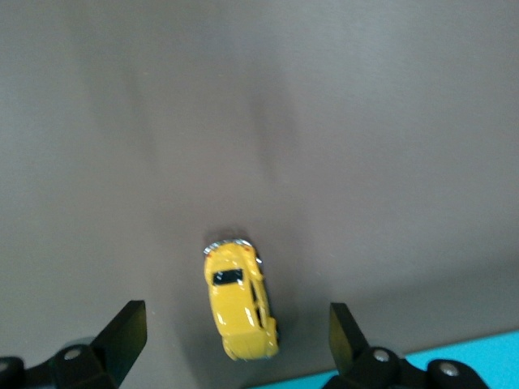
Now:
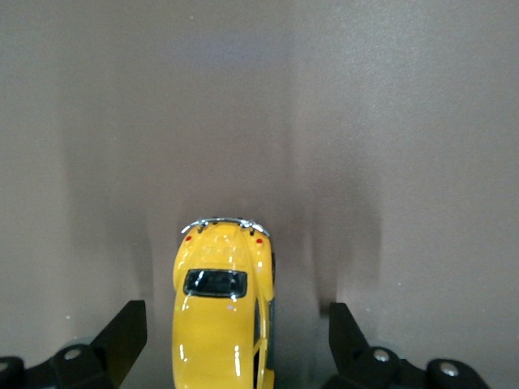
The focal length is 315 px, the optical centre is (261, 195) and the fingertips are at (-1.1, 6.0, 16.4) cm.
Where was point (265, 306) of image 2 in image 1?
[257, 283]
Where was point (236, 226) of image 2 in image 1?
[232, 244]
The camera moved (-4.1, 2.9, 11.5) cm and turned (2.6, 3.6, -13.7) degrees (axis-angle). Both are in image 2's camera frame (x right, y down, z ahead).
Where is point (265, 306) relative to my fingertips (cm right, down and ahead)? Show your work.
In image 1: (257, 283)
Lens distortion: small
Corrected for the turn = (257, 283) rotated by (-2.6, -3.6, 13.7) degrees = (214, 293)
Parallax in x = 214 − 265 = -51 px
Pixels from centre = 214 − 261 = -47 px
Depth = (focal length × move right − pixels from centre × move ahead) / parallax = (315 × (-4.1) − (-47) × 11.5) / (-51) = (-1291.5 − (-540.5)) / (-51) = -751 / (-51) = 14.7 cm
Right of the camera = (x − centre x) × depth / focal length = (265 − 261) × 14.7 / 315 = 0.2 cm
Down from the camera = (y − centre y) × depth / focal length = (306 − 195) × 14.7 / 315 = 5.2 cm
Offset = (right, down, depth) − fingertips = (0.2, 5.2, 14.7) − (-1.1, 6.0, 16.4) = (1.3, -0.8, -1.7) cm
Between the fingers? yes
